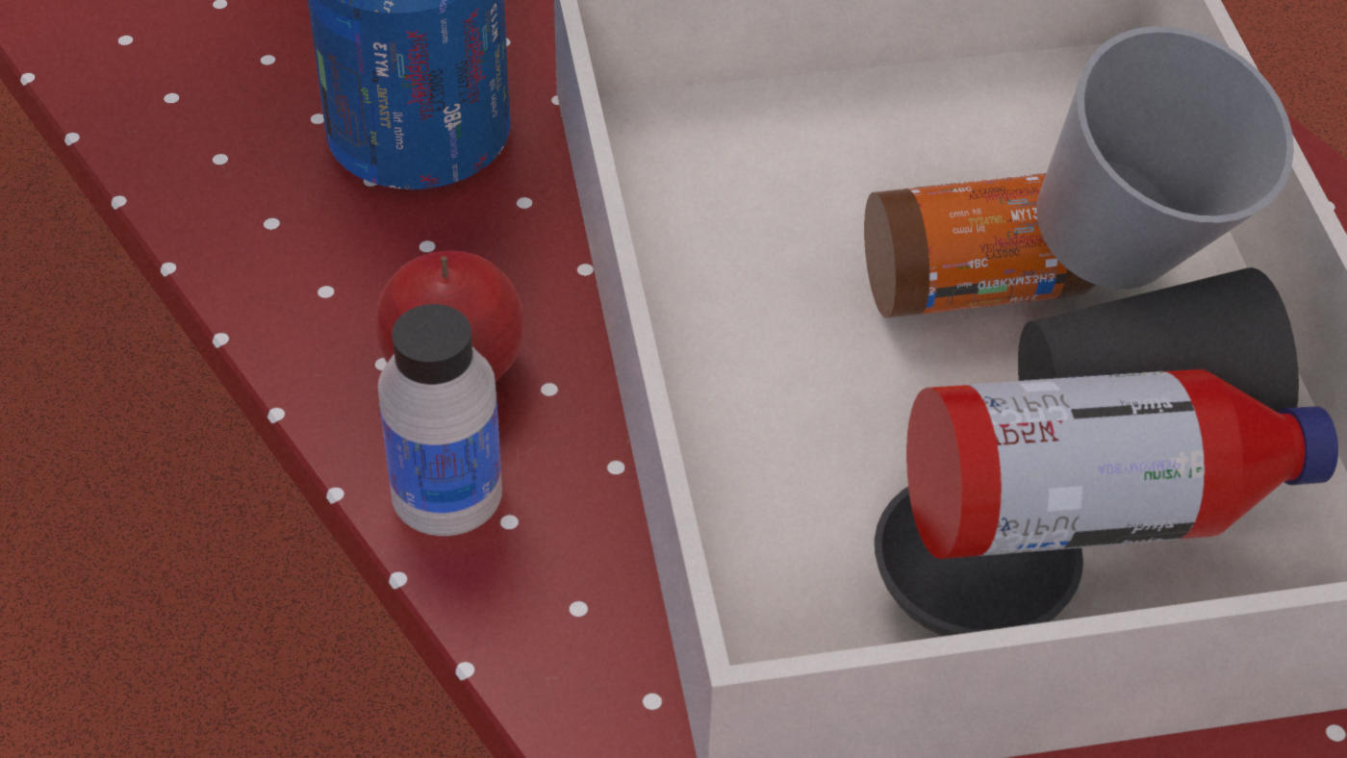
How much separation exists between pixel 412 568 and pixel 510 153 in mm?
247

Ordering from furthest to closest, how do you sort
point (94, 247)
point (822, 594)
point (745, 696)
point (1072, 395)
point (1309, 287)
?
point (94, 247)
point (1309, 287)
point (822, 594)
point (1072, 395)
point (745, 696)

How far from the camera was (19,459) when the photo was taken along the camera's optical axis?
177.4 cm

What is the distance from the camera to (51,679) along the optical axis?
1635 millimetres

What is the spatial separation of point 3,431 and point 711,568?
1076 mm

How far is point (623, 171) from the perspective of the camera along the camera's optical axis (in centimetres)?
103.1

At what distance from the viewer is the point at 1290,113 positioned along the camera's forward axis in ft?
6.830

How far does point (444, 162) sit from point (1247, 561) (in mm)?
398

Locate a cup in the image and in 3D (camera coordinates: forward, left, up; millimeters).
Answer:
(1167, 149), at (936, -211, 98)

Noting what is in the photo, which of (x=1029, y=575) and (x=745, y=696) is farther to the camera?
(x=1029, y=575)

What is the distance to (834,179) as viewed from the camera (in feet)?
3.378

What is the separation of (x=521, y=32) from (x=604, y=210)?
0.217 metres

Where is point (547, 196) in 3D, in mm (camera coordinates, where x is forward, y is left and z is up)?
(1023, 59, 85)

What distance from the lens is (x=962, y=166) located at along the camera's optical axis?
40.82 inches

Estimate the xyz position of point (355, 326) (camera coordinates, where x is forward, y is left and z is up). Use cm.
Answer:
(96.6, 14.0, 2.3)

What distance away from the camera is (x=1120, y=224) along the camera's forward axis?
87.2 centimetres

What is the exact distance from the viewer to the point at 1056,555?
0.864 metres
